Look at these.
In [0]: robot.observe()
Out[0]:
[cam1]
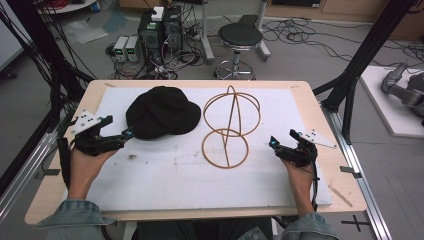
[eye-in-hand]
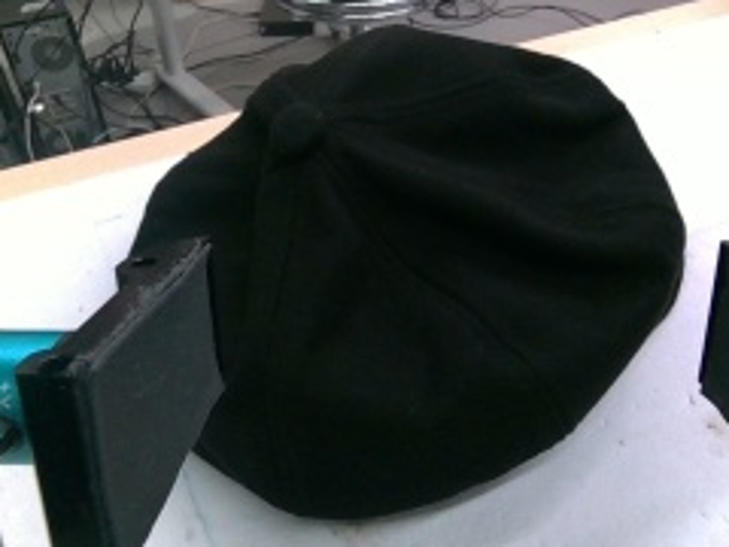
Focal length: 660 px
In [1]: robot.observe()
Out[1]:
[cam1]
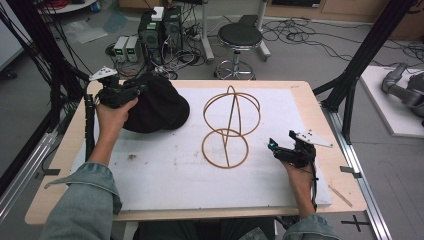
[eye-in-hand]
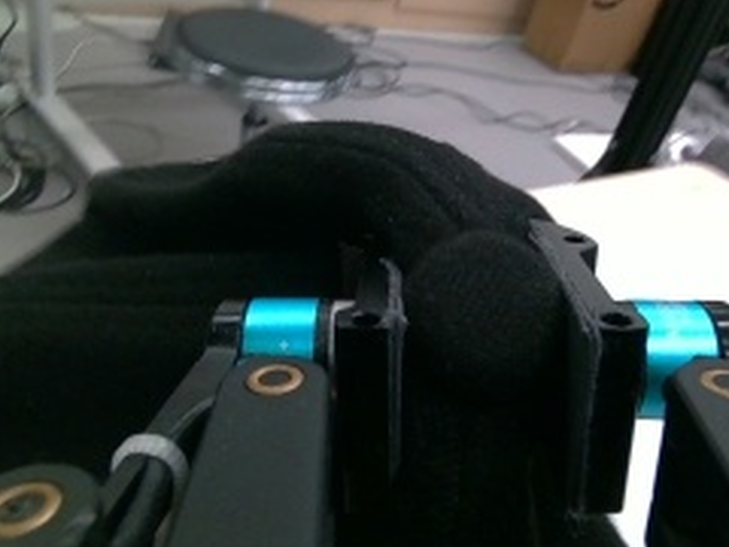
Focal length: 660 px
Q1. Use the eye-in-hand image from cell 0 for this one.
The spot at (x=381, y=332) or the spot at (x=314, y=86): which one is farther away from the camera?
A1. spot at (x=314, y=86)

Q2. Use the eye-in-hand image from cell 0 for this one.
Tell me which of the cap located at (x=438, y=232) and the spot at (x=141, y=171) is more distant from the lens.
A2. spot at (x=141, y=171)

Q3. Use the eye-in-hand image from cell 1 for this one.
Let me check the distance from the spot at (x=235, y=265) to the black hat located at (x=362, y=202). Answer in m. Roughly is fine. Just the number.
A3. 0.03

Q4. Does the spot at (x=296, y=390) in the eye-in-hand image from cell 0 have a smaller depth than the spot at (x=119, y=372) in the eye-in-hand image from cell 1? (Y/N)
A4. N

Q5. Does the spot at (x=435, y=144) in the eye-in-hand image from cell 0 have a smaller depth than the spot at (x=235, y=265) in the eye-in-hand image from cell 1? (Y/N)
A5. N

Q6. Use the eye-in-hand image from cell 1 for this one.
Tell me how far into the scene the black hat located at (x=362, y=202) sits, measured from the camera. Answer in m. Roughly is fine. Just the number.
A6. 0.10

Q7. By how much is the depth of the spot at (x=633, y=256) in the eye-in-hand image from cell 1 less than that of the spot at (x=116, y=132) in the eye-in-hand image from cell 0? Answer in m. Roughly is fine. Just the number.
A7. 1.14

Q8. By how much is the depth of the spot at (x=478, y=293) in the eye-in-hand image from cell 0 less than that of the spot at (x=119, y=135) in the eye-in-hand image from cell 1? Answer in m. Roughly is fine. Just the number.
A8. 1.46

